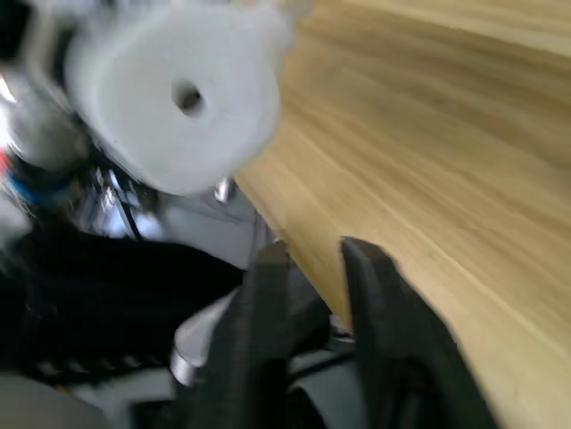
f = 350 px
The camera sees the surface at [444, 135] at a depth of 26 cm.
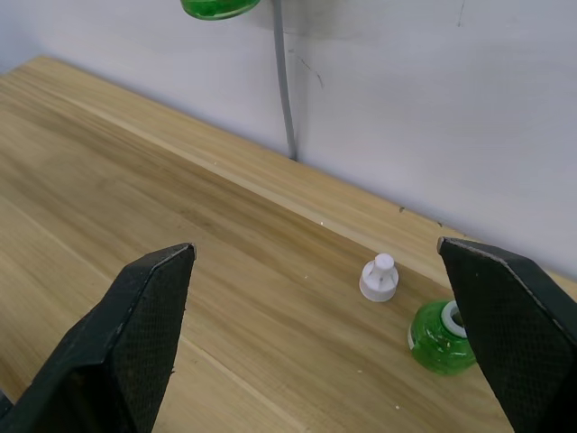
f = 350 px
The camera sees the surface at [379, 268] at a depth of 24 cm.
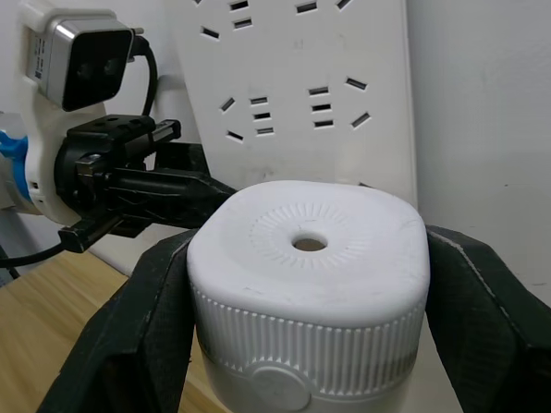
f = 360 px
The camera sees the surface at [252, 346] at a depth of 7 cm.
